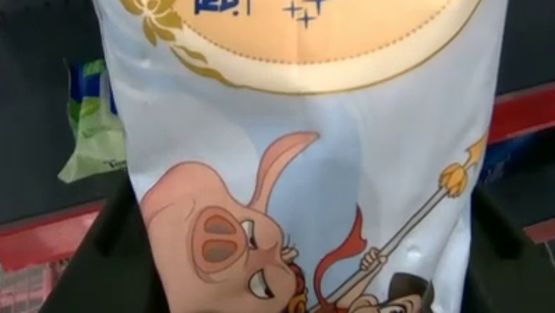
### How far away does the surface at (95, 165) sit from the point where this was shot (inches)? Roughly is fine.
15in

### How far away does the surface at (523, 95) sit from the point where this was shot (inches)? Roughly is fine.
17in

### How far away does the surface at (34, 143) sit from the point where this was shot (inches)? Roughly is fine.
17in

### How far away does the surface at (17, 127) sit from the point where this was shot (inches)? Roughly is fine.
17in

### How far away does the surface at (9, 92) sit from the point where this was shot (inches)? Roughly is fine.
19in

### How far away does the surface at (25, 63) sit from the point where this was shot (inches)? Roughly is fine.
19in

